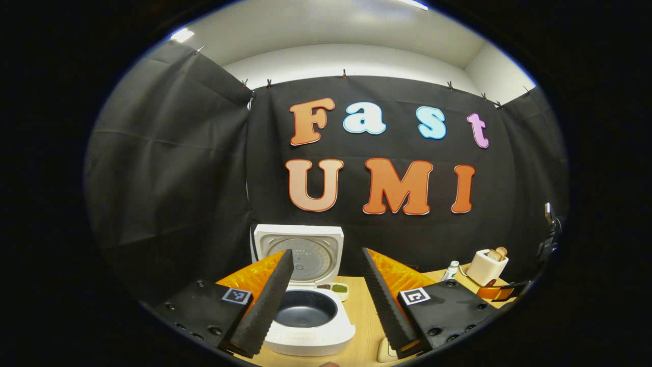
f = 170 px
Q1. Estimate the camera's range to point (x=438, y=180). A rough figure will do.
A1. 75 centimetres from the camera.

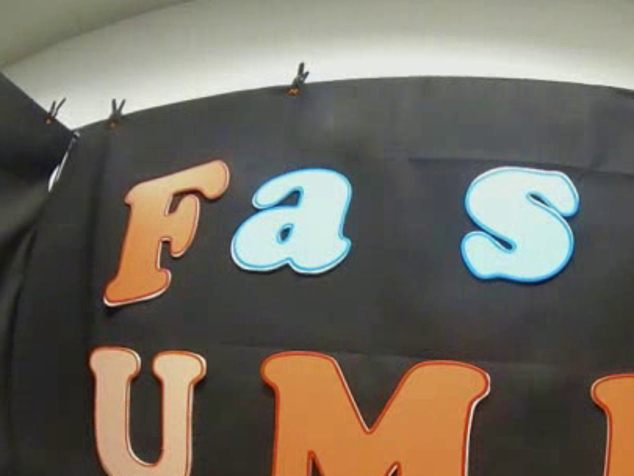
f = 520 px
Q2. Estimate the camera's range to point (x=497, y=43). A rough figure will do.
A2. 131 centimetres from the camera.

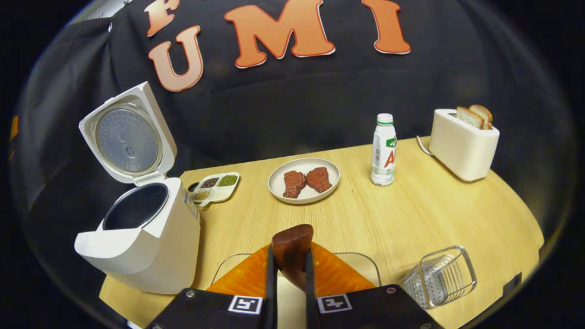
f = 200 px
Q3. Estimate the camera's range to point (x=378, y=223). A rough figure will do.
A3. 35 centimetres from the camera.

